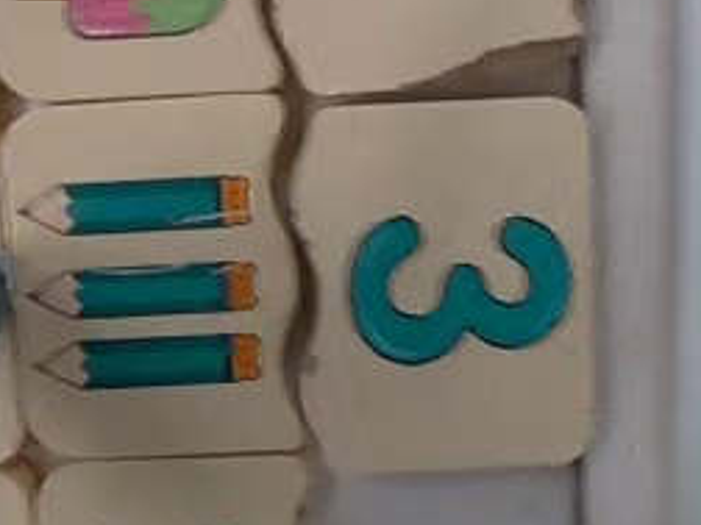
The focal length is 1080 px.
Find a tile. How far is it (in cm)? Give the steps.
Location: (440, 209)
Opposite edges: (436, 102), (452, 469)
Apparent size = √((452 − 436)² + (469 − 102)²) = 367 px
Real size ≈ 3.6 cm
Depth = focal length × real size ÷ apparent size = 1080 × 3.6 ÷ 367 = 10.6 cm
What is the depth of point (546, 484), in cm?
10.9
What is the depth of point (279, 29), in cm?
10.1
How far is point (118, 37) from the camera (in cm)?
10.1
